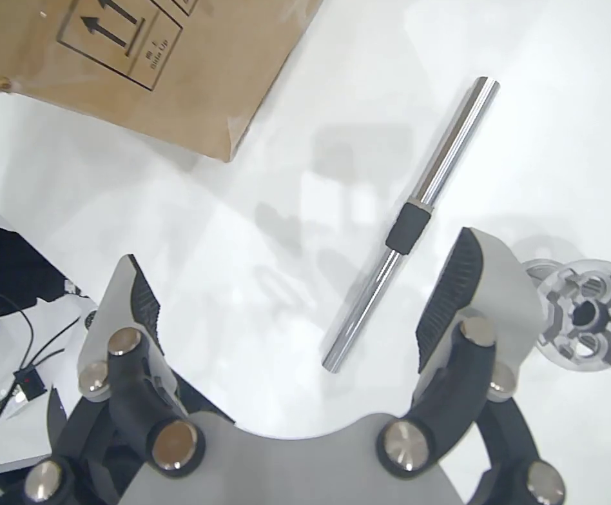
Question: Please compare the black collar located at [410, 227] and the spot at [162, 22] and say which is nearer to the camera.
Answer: The spot at [162, 22].

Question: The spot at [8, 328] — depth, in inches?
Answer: 46.2 in.

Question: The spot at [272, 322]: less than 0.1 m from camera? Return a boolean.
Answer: False

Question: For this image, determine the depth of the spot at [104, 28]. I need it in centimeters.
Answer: 10.5 cm.

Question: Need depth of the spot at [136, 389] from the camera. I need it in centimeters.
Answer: 7.0 cm.

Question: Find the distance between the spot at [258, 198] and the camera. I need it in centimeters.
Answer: 24.9 cm.

